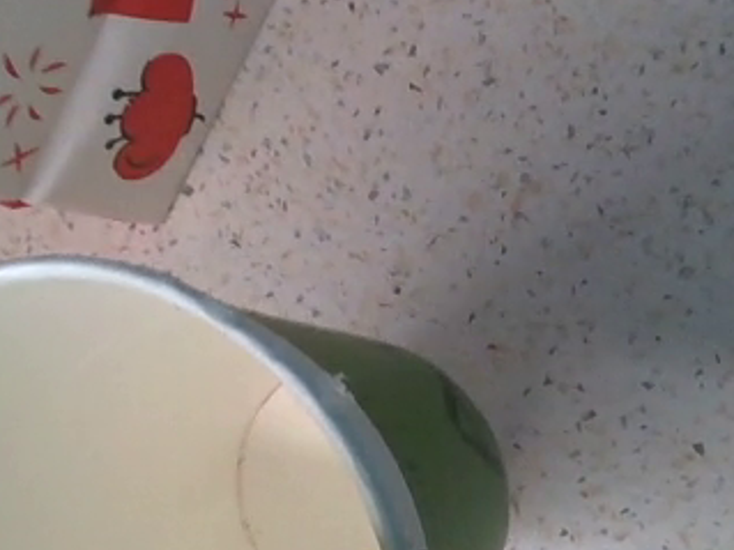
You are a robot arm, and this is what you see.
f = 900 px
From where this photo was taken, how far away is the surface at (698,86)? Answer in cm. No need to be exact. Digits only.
21
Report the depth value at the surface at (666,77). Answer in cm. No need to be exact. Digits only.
21
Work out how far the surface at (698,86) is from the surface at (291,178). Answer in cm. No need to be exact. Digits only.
11
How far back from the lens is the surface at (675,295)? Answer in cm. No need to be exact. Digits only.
21
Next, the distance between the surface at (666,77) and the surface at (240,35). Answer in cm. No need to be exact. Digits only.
12
